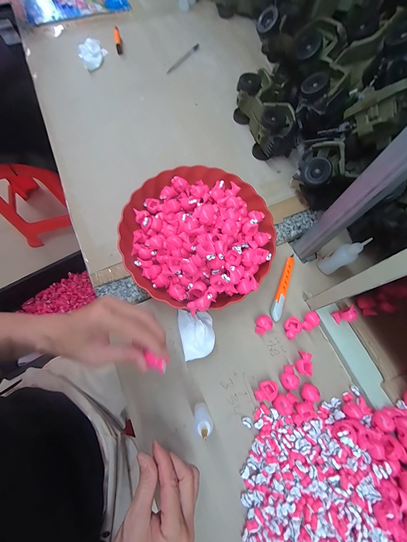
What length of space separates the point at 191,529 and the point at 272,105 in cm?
61.7

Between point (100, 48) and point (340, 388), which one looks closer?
point (340, 388)

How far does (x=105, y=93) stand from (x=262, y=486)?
809mm

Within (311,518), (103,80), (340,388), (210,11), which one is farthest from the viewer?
(210,11)

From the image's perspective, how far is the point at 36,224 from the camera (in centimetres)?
103.9

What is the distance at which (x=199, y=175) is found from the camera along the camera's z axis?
1.305 ft

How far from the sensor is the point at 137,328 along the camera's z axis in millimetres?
225

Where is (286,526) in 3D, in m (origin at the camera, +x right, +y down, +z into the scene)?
(0.099, 0.308, 0.267)

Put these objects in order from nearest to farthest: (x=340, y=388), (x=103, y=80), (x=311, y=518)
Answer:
(x=311, y=518)
(x=340, y=388)
(x=103, y=80)

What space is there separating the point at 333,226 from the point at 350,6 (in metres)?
0.41

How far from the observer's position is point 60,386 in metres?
0.39

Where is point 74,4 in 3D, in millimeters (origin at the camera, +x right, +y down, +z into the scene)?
(-379, -785, 652)

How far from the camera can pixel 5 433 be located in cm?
37.2

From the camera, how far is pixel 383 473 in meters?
0.28

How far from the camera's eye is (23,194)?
47.61 inches

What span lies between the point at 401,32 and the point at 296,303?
43.5 cm

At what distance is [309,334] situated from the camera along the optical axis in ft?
1.17

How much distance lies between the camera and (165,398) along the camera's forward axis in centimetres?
32.4

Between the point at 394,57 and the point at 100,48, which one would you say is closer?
the point at 394,57

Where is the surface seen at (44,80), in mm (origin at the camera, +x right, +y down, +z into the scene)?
(-378, -454, 528)

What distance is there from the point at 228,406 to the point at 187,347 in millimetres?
103

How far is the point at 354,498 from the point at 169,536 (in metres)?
0.22

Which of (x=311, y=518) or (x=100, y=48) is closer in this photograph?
(x=311, y=518)
